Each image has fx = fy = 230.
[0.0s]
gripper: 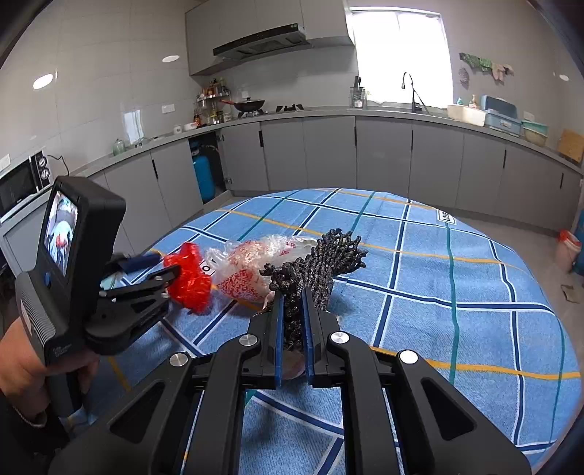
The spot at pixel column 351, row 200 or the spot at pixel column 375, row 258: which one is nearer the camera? the spot at pixel column 375, row 258
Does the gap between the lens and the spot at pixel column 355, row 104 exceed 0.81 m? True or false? true
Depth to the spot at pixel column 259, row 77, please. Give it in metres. 2.03 m
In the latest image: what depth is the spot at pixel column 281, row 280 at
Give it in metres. 0.14 m
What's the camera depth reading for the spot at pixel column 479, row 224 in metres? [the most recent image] 1.35 m
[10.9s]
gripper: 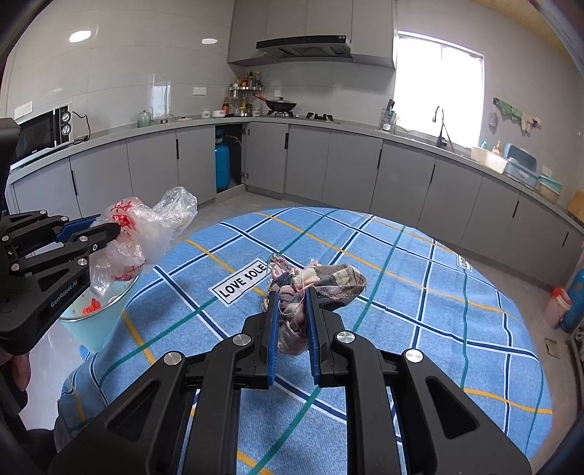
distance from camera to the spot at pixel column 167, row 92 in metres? 1.54 m
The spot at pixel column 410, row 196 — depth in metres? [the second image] 1.57 m
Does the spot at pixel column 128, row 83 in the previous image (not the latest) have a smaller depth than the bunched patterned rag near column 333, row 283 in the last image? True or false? false
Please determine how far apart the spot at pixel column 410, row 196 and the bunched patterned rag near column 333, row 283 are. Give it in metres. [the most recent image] 1.75 m
